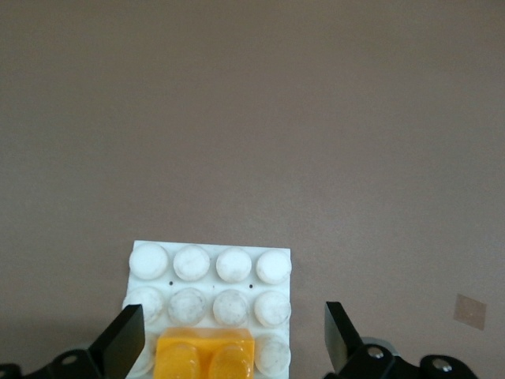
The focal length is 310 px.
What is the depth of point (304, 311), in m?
0.242
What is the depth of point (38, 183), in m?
0.245
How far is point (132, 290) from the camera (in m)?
0.219
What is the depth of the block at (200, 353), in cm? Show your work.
Actual size ~ 6.2 cm
Endpoints: (155, 353), (254, 353)
Size in the image = 254 - 155 = 99 px
Distance = focal length * actual size / size in the image = 310 * 6.2 / 99 = 19.4 cm
